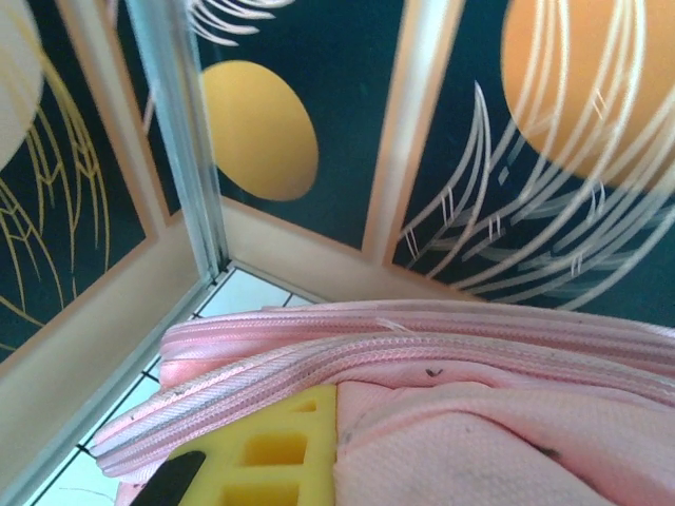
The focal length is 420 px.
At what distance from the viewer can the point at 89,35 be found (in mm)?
363

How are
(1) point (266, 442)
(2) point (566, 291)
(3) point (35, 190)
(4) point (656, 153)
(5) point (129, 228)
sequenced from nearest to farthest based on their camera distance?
(1) point (266, 442), (4) point (656, 153), (3) point (35, 190), (2) point (566, 291), (5) point (129, 228)

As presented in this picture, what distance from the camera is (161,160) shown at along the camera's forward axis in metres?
0.504

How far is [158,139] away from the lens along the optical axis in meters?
0.484

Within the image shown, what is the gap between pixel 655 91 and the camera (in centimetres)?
29.0

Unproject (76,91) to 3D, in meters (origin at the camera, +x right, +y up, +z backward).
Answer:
(-0.234, 0.148, -0.373)

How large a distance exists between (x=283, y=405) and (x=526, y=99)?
0.335 meters

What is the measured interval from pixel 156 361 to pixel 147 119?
0.984 ft

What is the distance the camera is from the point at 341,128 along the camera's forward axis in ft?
1.394

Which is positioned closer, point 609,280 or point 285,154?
point 609,280

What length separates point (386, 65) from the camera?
36.2 centimetres

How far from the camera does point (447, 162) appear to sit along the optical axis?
0.399 m

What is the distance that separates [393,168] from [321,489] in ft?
1.306

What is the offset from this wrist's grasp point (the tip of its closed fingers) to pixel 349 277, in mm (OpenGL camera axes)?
(18, 3, -489)

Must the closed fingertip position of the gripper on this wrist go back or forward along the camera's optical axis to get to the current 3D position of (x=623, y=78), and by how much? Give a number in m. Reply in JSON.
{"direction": "forward", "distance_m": 0.199}

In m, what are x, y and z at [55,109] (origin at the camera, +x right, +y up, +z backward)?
(-0.246, 0.128, -0.362)

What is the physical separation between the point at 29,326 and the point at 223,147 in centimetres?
28.8

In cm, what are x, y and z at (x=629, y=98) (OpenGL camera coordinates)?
(21.3, 11.4, -29.9)

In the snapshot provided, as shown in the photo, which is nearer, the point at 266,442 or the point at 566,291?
the point at 266,442

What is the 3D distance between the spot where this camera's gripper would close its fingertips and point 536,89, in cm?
32.0

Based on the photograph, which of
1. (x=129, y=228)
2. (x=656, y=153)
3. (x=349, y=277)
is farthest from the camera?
(x=349, y=277)

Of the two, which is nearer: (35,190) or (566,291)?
(35,190)

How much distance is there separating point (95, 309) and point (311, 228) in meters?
0.279

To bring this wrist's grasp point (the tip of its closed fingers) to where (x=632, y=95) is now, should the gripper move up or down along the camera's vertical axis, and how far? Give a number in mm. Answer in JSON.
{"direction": "up", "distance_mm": 149}

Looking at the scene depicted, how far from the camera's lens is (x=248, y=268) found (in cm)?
65.4

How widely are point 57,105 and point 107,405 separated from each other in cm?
34.1

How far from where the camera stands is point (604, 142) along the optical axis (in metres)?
0.326
